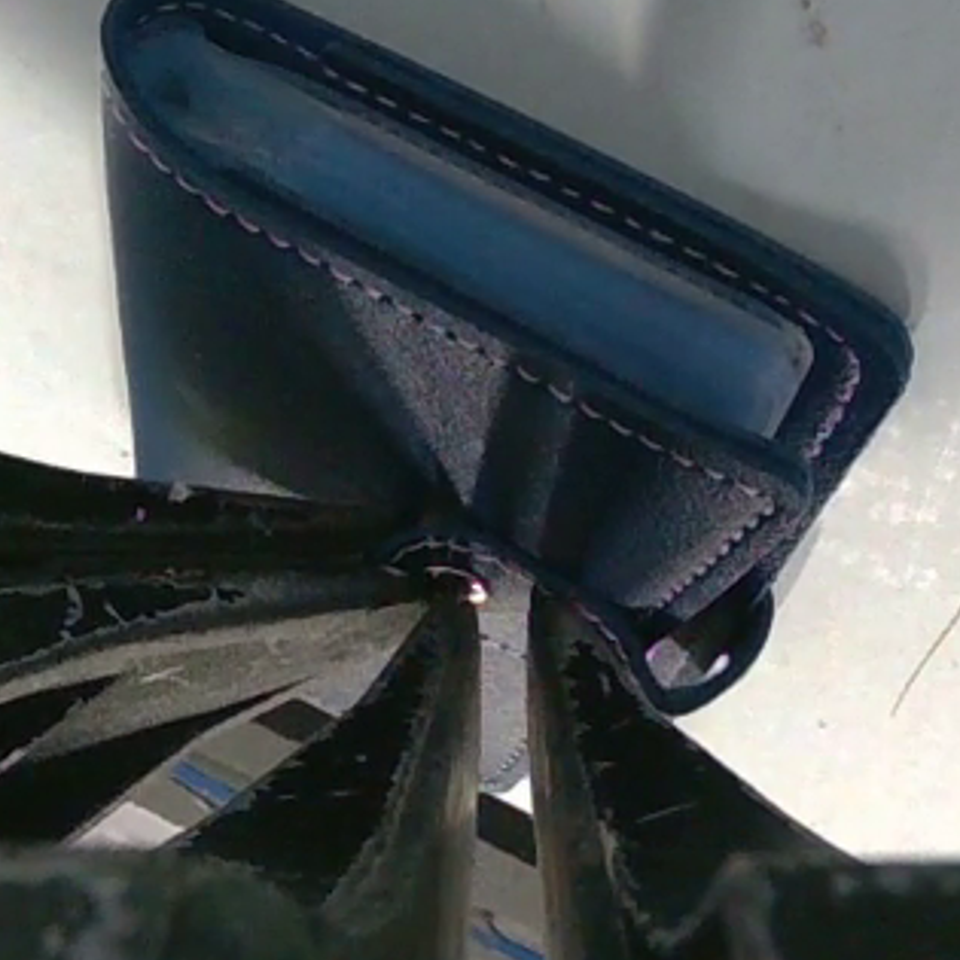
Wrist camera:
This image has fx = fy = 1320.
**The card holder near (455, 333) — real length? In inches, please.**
Best guess, 2.9 in.

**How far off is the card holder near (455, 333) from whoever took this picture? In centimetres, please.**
11.6 cm or so.

